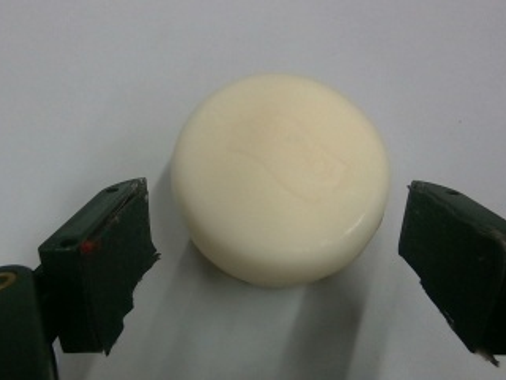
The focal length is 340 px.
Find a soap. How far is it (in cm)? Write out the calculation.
Location: (282, 179)
Edges: (245, 80), (320, 278)
Span in pixels = √((320 − 245)² + (278 − 80)²) = 212 px
Physical span ≈ 6.3 cm
Distance = focal length × physical span ÷ span in pixels = 340 × 6.3 ÷ 212 = 10.1 cm
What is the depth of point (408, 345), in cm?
11.5
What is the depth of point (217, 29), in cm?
16.3
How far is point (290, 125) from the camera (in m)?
0.101
